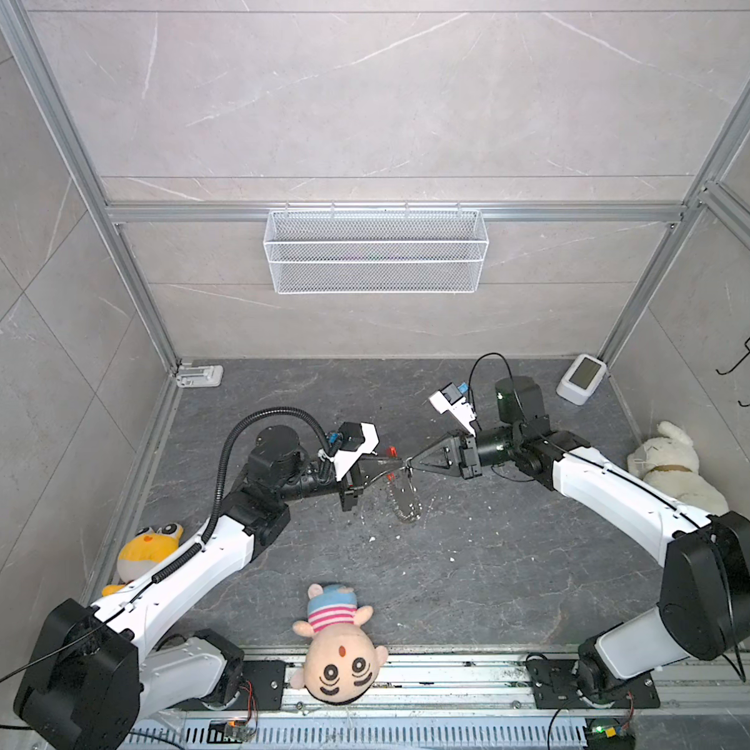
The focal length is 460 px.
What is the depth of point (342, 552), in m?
0.90
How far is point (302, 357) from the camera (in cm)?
125.5
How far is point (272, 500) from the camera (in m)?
0.62
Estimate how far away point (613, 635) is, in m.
0.62
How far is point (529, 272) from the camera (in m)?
1.07
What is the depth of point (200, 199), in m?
0.93
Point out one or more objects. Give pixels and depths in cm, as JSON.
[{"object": "white wire mesh basket", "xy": [445, 259], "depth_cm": 89.9}, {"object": "plush doll striped hat", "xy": [343, 661], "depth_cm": 70.1}, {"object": "white digital clock device", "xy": [587, 372], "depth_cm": 114.9}]
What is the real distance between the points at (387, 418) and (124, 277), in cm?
68.6
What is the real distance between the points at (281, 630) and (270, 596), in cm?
6.5
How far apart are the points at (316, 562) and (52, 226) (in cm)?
78.2
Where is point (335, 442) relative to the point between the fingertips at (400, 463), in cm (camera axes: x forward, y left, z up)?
-11.5, 9.2, 4.4
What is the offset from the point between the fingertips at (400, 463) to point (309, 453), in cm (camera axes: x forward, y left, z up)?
-8.7, 13.0, 2.6
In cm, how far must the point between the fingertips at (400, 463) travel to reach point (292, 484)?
17.2
